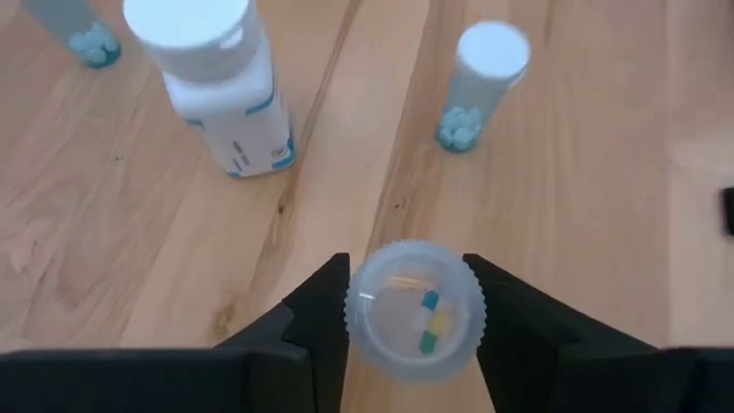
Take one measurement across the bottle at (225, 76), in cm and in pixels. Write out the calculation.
Real size ~ 3.6 cm
Opposite edges: (170, 96), (270, 61)
Size in the image = sqrt((270 - 170)**2 + (96 - 61)**2) = 106 px
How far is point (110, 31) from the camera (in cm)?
20.7
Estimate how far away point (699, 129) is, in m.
0.197
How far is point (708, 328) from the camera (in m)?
0.165
